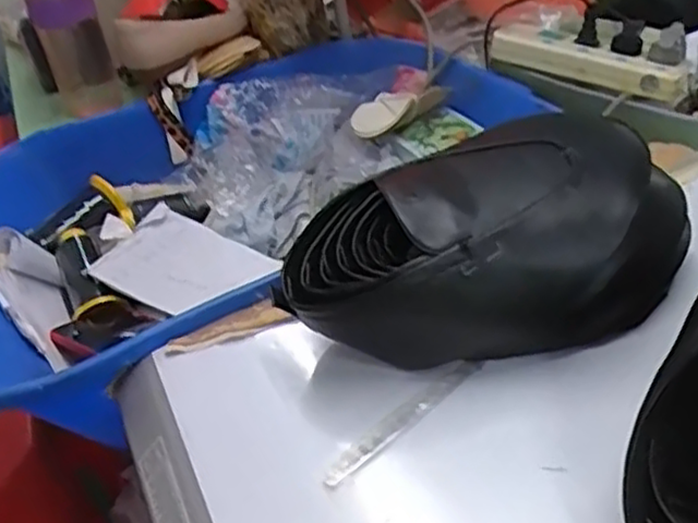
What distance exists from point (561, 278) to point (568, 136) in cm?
11.0

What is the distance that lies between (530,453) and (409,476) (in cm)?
7.3

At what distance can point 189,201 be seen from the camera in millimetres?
911

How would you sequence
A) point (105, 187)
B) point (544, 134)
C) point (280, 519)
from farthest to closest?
point (105, 187) → point (544, 134) → point (280, 519)

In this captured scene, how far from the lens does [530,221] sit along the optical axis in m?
0.470

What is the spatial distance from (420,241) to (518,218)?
65mm

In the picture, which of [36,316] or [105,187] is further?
[105,187]

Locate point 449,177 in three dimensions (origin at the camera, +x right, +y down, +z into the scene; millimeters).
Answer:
(67, -56, 496)

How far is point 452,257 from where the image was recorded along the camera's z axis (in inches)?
18.18

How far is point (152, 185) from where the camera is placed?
3.029 feet

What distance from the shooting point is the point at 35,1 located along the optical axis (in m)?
0.826

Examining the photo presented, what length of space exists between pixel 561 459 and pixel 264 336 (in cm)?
22.6

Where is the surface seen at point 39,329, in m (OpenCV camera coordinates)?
(-0.314, 0.069, 0.767)

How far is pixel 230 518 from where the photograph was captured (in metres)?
0.436

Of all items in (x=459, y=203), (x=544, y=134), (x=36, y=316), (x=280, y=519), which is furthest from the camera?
(x=36, y=316)

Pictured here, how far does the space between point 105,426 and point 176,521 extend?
18.3 cm

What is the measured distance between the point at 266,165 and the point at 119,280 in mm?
222

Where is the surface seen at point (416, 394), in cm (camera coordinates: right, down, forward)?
(4.4, 8.7, 48.8)

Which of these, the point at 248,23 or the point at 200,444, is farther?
the point at 248,23

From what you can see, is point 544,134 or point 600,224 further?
point 544,134

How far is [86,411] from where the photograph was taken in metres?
0.578

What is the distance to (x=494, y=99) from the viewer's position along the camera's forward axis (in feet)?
2.882

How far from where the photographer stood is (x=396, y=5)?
40.32 inches
